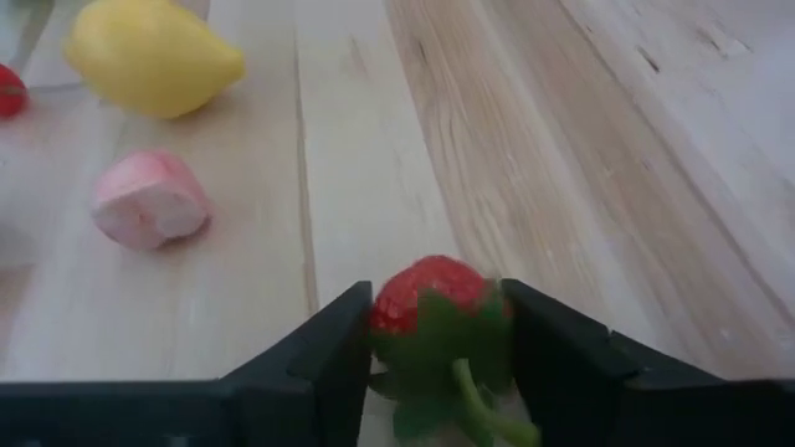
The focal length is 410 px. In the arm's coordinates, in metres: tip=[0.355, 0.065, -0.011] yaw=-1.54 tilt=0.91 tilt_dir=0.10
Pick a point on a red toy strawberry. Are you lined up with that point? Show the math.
Red toy strawberry: at (435, 308)
Where the gripper would land if lowered vertically: (438, 294)
Gap right in the image: about -0.001 m
Gap up in the image: about -0.011 m
Image right, in the arm's axes = (cos(yaw), sin(yaw)) = (cos(-1.54), sin(-1.54)) = (0.031, -1.000)
Image up, in the arm's axes = (-sin(yaw), cos(yaw)) = (1.000, 0.031)
Move = gap right * image right + gap up * image up = -0.001 * (0.031, -1.000) + (-0.011) * (1.000, 0.031) = (-0.011, 0.001) m
Target = tip + move = (0.355, 0.065) + (-0.011, 0.001) = (0.344, 0.066) m
Distance to move = sqrt((-0.011)^2 + 0.001^2) = 0.011 m
Lined up (within 0.02 m)? 0.011 < 0.02, so yes
